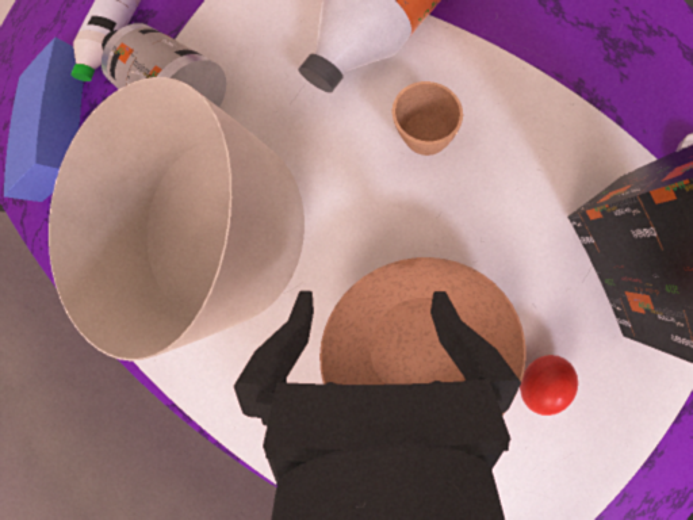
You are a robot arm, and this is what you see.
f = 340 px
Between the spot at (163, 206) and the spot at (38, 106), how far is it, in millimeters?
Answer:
239 mm
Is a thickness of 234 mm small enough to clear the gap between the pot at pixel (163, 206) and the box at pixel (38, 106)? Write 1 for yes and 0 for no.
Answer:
0
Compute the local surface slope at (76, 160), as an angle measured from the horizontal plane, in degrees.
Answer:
89 deg
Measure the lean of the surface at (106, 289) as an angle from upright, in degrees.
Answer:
1 deg
